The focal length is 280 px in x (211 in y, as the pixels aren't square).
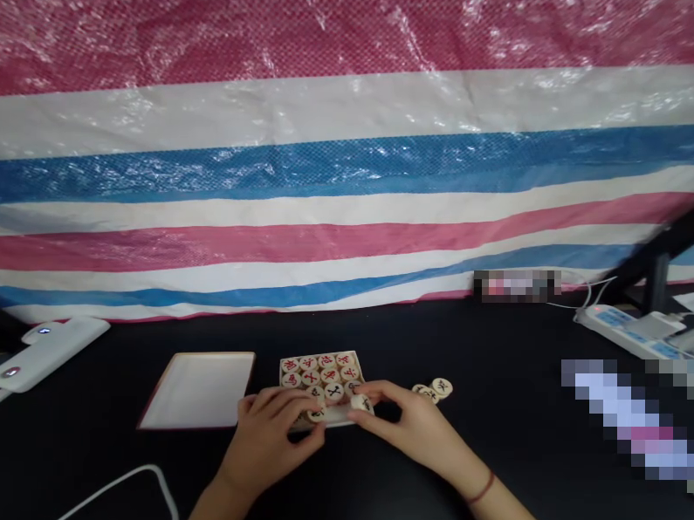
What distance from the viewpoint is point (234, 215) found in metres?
0.33

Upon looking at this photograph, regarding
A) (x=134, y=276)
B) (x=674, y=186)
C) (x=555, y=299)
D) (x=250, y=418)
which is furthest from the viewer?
(x=555, y=299)

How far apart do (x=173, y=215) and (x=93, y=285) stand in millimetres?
200

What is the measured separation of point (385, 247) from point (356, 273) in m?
0.07

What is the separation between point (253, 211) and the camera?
0.32 meters

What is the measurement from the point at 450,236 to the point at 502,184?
10.6 centimetres

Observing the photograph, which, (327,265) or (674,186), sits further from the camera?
(674,186)

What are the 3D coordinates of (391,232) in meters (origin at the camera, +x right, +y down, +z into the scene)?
(0.059, -0.049, 0.376)

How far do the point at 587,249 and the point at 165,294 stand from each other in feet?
2.45

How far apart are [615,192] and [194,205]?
56.8cm

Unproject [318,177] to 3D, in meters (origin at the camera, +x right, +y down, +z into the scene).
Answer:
(-0.029, -0.109, 0.273)

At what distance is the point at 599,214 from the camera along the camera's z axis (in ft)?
1.53

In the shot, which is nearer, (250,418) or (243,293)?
(250,418)

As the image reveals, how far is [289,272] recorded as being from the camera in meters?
0.40

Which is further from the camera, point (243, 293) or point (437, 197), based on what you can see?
point (243, 293)

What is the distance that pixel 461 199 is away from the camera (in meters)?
0.34

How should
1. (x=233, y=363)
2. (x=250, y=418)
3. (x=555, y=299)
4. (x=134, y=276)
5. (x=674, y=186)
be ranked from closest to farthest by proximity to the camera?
(x=250, y=418), (x=134, y=276), (x=233, y=363), (x=674, y=186), (x=555, y=299)

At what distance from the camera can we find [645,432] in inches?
15.38

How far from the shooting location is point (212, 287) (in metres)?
0.39

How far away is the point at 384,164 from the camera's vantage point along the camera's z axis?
0.880ft

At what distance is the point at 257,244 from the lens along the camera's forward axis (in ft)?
1.21

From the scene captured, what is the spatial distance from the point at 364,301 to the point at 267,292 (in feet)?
0.64

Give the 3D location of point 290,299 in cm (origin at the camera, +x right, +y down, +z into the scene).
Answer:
(-9.3, 8.5, 44.4)
